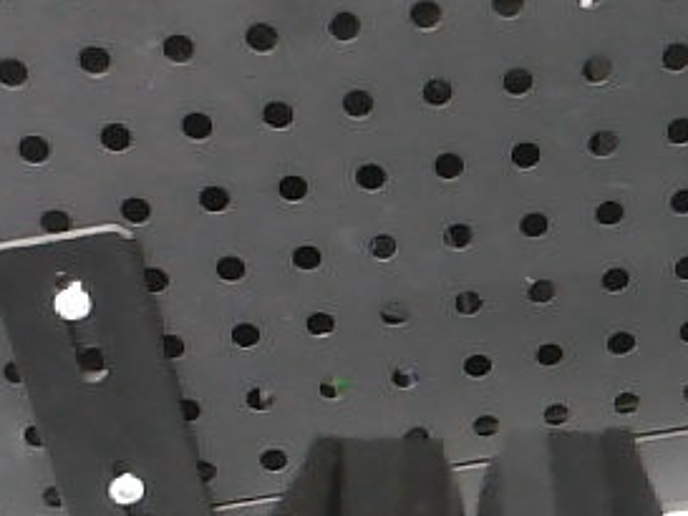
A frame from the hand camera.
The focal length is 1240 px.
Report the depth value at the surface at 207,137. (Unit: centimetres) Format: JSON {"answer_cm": 24.5}
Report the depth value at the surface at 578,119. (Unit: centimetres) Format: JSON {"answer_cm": 24.1}
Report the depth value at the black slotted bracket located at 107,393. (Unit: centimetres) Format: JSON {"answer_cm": 26.7}
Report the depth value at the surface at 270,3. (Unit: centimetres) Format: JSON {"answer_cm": 23.2}
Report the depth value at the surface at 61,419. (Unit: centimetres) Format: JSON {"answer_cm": 27.0}
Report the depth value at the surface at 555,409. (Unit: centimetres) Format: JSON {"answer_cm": 28.0}
